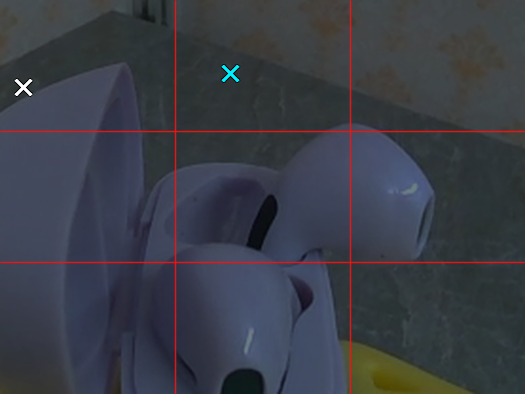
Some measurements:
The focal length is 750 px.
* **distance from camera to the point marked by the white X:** 622 millimetres.
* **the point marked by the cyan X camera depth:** 669 millimetres.
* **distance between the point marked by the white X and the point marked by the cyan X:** 182 millimetres.
